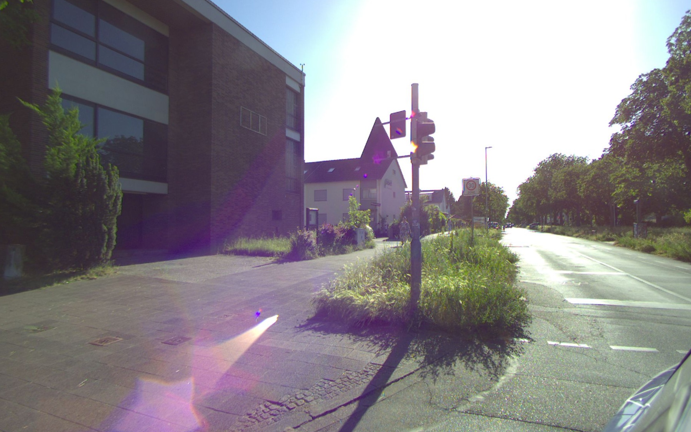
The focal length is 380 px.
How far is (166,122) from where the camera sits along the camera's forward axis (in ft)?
51.9

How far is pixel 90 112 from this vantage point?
12850 millimetres

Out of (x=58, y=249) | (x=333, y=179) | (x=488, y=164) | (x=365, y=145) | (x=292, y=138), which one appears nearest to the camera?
(x=365, y=145)

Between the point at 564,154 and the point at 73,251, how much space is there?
7445 centimetres

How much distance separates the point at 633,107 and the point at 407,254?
20.2 m

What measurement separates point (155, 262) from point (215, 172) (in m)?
4.81

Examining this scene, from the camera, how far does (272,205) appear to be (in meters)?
19.7

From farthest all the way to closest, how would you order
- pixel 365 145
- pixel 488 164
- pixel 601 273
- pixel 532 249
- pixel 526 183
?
pixel 526 183, pixel 488 164, pixel 532 249, pixel 601 273, pixel 365 145

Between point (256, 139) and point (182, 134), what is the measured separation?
3588mm

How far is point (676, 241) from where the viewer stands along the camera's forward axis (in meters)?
19.0

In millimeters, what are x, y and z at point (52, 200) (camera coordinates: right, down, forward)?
(-7220, -357, 9139)

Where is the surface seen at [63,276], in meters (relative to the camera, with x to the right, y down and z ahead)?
(-6.98, 1.42, 9.21)

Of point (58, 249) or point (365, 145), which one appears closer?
point (365, 145)

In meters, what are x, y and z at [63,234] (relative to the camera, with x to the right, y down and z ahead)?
(-6.95, 0.45, 9.16)

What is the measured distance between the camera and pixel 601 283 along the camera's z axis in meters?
9.34

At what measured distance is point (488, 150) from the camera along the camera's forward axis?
35863 millimetres

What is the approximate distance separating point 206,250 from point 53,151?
25.2 feet

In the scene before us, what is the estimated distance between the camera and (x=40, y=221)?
924cm

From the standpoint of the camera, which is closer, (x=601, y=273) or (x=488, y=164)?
(x=601, y=273)

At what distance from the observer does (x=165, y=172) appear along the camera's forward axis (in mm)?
15895

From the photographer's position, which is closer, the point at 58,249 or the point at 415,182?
the point at 415,182

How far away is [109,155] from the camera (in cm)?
1349

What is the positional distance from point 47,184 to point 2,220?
1.28 meters
